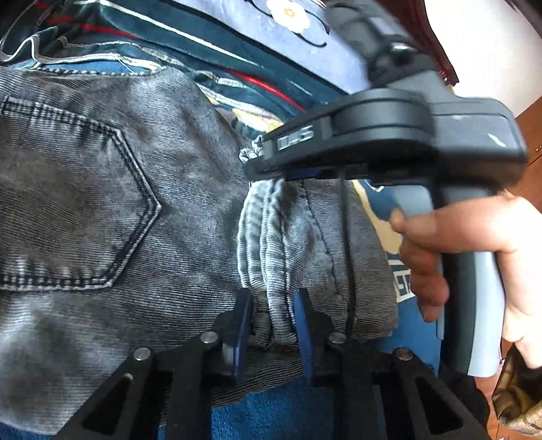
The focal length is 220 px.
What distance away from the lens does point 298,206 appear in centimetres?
17.4

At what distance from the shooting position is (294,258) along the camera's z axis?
142 millimetres

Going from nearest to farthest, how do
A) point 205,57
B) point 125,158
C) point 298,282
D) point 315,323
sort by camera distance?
point 315,323
point 125,158
point 298,282
point 205,57

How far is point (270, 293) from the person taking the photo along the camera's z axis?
0.121 meters

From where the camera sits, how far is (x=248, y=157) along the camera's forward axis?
17.9cm

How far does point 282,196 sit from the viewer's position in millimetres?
165

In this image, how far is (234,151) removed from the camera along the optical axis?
0.581ft

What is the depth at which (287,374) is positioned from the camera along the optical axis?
0.102 metres

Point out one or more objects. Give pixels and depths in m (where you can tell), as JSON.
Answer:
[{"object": "pants", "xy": [275, 241], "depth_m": 0.141}, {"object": "flower", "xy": [286, 13]}]

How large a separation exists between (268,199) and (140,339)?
0.119 m

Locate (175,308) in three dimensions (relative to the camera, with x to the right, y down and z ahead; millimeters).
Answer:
(-46, 42, 93)

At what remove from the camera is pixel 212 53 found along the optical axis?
0.748 ft

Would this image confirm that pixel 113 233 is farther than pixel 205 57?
No

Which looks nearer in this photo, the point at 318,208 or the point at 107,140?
the point at 107,140

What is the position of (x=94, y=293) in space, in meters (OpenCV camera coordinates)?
(-0.075, 0.029, 0.068)

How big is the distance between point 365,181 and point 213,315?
1.066 feet

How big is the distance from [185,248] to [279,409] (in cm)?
11.1

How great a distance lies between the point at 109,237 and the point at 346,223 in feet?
0.600
